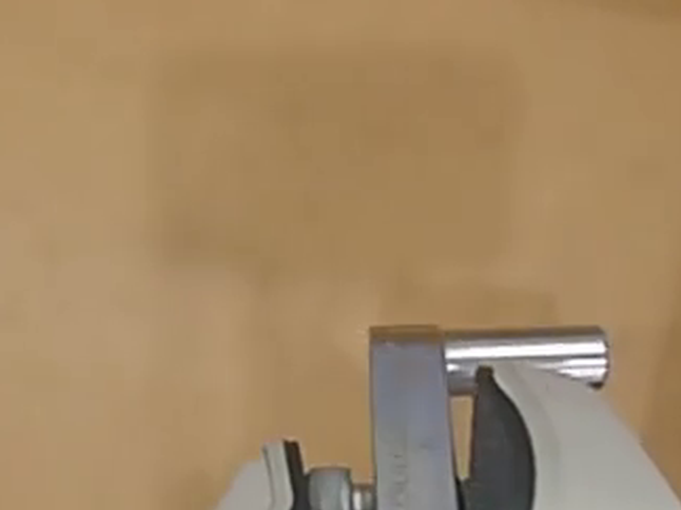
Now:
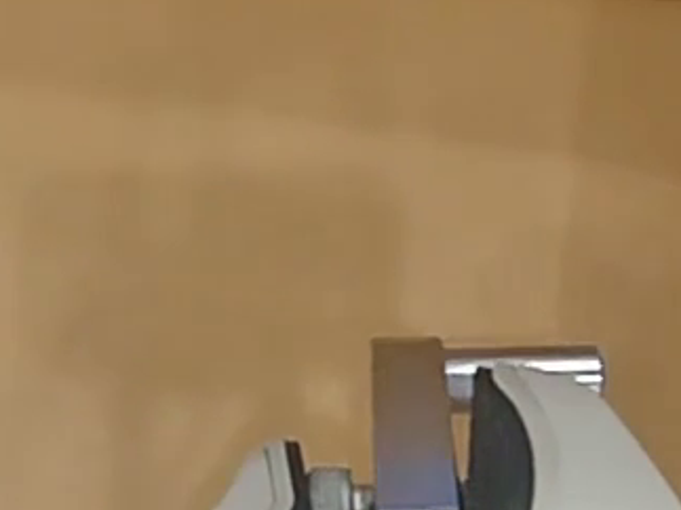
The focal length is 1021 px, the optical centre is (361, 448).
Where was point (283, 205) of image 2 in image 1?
[434, 67]
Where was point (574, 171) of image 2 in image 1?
out of view
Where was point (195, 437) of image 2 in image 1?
[328, 290]
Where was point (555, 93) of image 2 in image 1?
out of view
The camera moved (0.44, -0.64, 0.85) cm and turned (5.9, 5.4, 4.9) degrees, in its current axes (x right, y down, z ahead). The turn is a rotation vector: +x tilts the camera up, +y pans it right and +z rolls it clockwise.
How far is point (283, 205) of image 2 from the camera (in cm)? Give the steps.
Match in image 1: (434, 67)
Lens distortion: small
With the camera's turn undone = (434, 67) rotated by (-5.9, -5.4, -4.9) degrees = (310, 182)
Disparity in x = 310 - 283 = 27 px
Pixels from centre = 310 - 361 = -51 px
Depth = (focal length * move right - pixels from centre * move ahead) / disparity = (1021 * 0.44 - (-51) * 0.85) / 27 = (449.24 - (-43.35)) / 27 = 492.59 / 27 = 18.2 cm
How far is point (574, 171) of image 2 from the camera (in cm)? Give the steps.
Match in image 1: out of view, so can't triangulate
Estimated depth: about 18.6 cm
